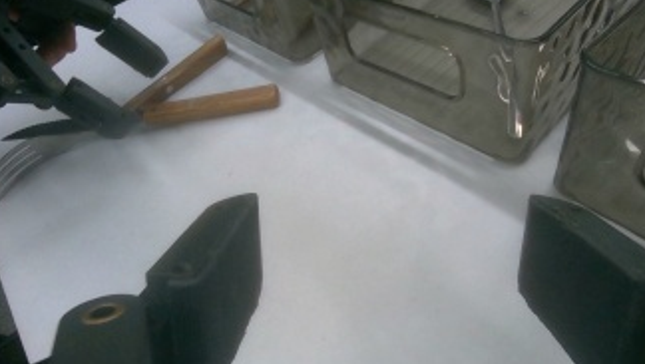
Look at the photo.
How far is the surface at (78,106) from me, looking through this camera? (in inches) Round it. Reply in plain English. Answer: The surface at (78,106) is at a depth of 10 in.
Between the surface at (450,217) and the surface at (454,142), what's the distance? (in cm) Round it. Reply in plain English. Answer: Measured point to point, the surface at (450,217) and the surface at (454,142) are 5 cm apart.
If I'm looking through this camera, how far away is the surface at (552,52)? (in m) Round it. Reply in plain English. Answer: The camera is separated from the surface at (552,52) by 0.18 m.
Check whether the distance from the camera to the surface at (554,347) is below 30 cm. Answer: yes
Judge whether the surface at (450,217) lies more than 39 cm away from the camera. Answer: no
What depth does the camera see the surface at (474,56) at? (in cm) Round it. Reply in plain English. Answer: Relative to the camera, the surface at (474,56) sits at a depth of 19 cm.
